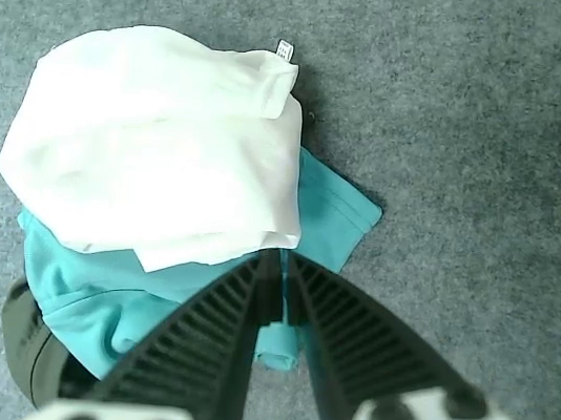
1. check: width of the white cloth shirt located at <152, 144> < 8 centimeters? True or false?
false
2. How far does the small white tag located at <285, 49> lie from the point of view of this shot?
28.4 centimeters
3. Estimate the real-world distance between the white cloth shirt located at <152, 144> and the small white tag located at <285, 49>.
10.3 centimeters
